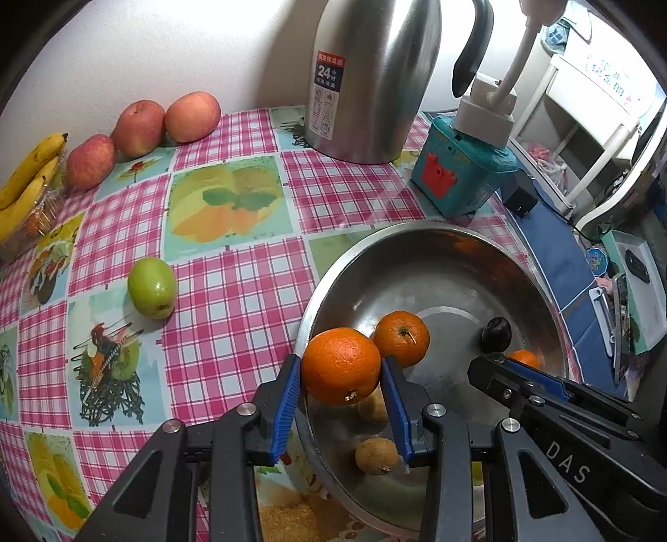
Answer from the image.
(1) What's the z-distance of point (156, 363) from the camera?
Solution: 0.144m.
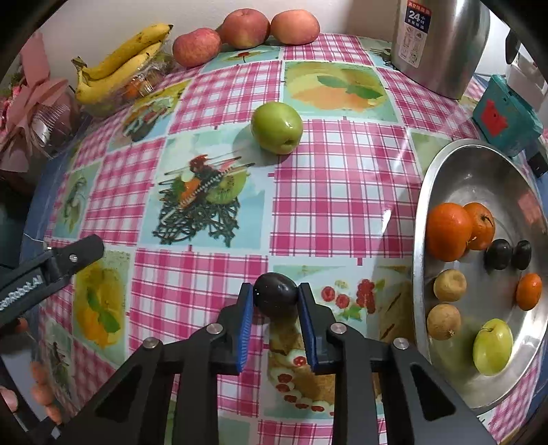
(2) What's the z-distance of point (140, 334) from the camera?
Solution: 0.140m.
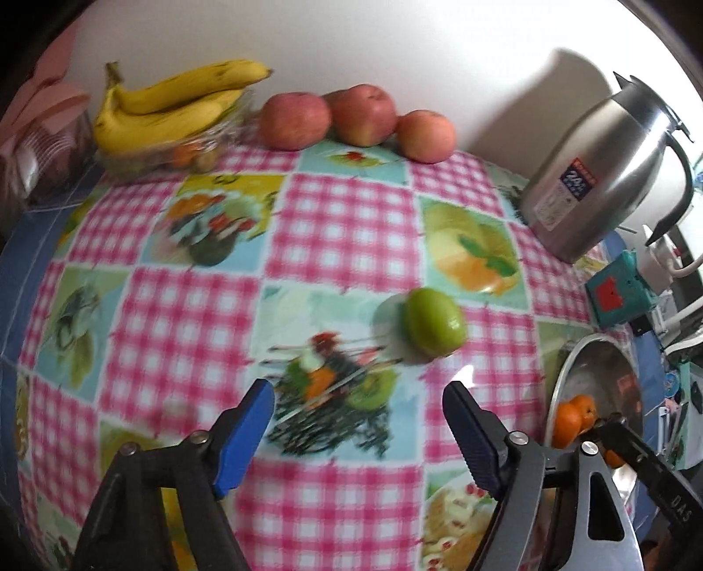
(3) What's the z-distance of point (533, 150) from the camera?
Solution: 0.295m.
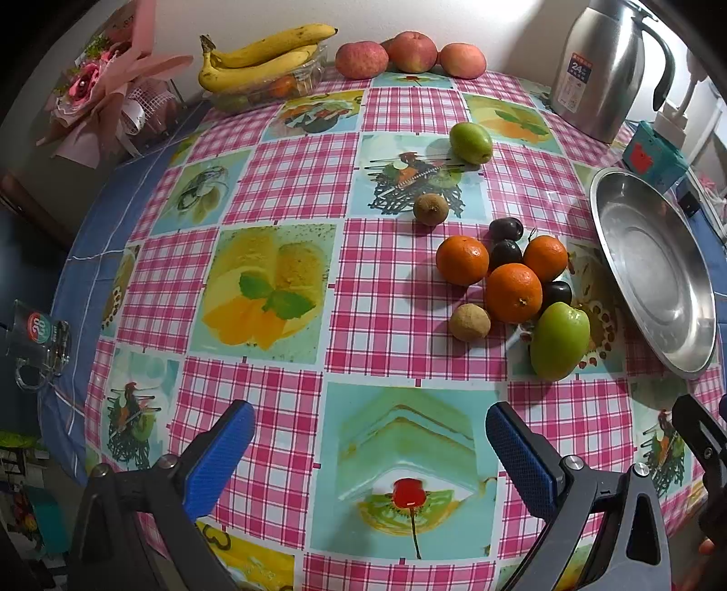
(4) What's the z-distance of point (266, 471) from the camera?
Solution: 0.158m.
